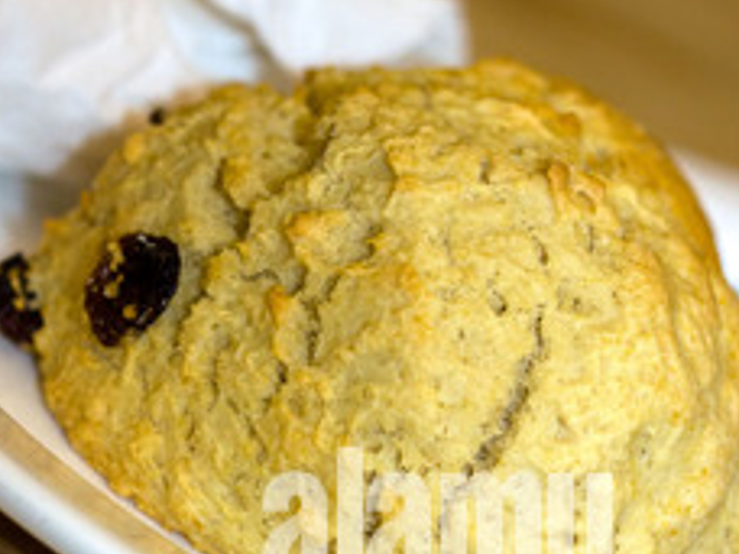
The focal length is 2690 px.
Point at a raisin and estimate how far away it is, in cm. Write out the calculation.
Pixel: (131, 286)
Opposite edges: (98, 338), (166, 238)
Size in the image = sqrt((166 - 98)^2 + (338 - 238)^2) = 121 px
True size ≈ 1.4 cm
Distance from the camera = focal length * true size / size in the image = 2690 * 1.4 / 121 = 31.1 cm
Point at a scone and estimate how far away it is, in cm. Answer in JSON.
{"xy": [422, 354], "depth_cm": 30.3}
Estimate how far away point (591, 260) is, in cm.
31.5
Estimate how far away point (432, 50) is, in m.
0.415
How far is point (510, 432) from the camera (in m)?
0.308
